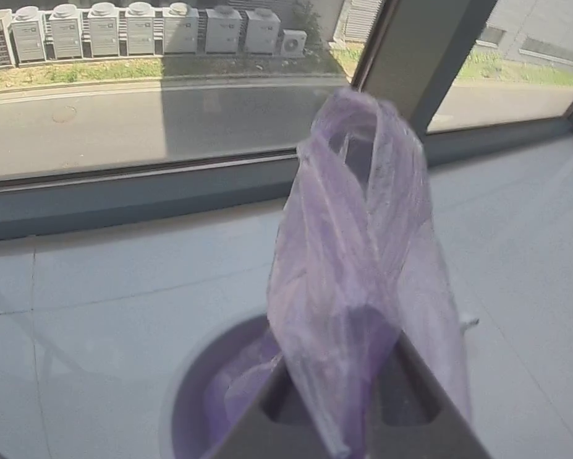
Find the difference in distance from the camera, the spot at pixel 558,200 versus the spot at pixel 164,182. Answer: 0.283 metres
Find the depth of the spot at pixel 92,122. Answer: 0.494 metres
Guess how far the spot at pixel 528,20 is from the lens. Answer: 0.583 metres
I want to know how far the spot at pixel 528,20 is from the spot at pixel 109,332. Answer: 1.159 metres
Could you figure out which of the spot at pixel 57,49 and the spot at pixel 109,332 is farther away? Answer: The spot at pixel 109,332
How far is the spot at pixel 449,110 from where the picture was taken? Answer: 0.802 metres
Distance of the spot at pixel 57,49 relative to the spot at pixel 164,182? Answer: 0.290 metres
Kindly provide the distance between the spot at pixel 92,122 and the spot at pixel 449,110. Answer: 0.878 metres
